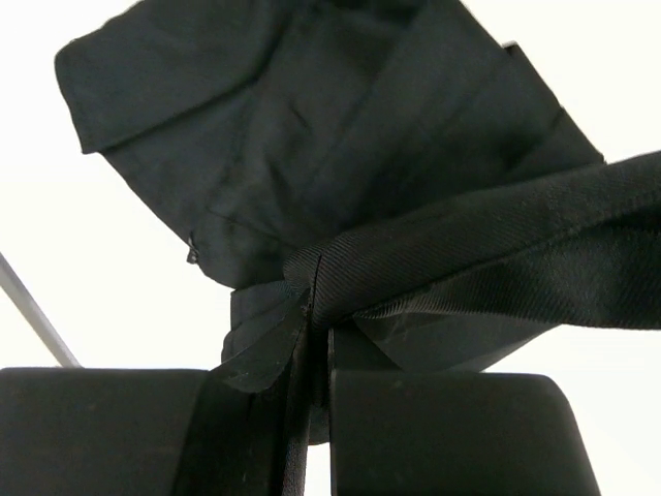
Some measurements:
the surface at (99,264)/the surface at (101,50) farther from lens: The surface at (99,264).
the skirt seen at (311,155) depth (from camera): 22.3 centimeters.
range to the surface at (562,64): 22.0 centimeters.
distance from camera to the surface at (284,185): 22.9 centimeters.
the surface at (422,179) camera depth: 22.6 centimeters.
